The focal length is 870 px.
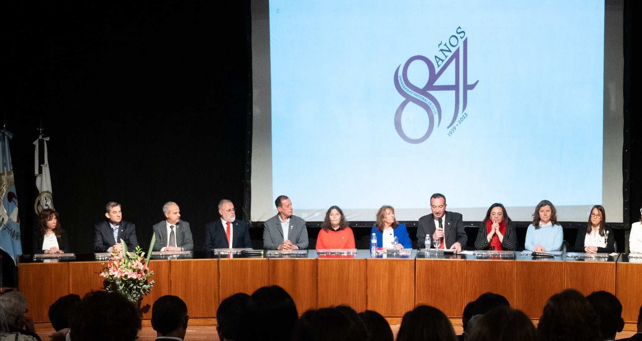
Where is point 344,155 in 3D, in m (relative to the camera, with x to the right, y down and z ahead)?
(0.24, -0.16, 9.17)

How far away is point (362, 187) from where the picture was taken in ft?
30.1

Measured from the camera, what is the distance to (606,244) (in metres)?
7.84

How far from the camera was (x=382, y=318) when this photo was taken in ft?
12.1

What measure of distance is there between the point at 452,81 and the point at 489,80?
37 centimetres

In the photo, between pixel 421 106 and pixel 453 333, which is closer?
pixel 453 333

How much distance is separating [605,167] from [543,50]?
53.0 inches

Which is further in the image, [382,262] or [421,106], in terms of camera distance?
[421,106]

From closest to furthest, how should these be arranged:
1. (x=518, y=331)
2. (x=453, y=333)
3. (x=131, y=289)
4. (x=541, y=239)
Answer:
1. (x=518, y=331)
2. (x=453, y=333)
3. (x=131, y=289)
4. (x=541, y=239)

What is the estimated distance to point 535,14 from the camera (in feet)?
28.6

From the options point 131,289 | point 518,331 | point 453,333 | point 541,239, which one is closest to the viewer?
point 518,331

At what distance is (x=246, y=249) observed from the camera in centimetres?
791

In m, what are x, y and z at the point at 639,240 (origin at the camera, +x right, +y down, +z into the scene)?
(2.92, 0.64, 7.84)

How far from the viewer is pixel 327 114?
30.1 feet

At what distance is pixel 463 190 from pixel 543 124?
1.06 m

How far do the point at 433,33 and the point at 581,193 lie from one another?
2.23 metres

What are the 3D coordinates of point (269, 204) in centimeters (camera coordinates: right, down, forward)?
(-55, 37, 934)

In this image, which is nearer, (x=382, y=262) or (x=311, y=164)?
(x=382, y=262)

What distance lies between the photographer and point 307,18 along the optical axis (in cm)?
911

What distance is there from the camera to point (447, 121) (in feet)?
29.4

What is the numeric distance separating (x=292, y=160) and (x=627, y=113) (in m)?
3.48

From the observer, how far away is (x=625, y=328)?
23.8 feet

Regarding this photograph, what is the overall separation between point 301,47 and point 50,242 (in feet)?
10.5
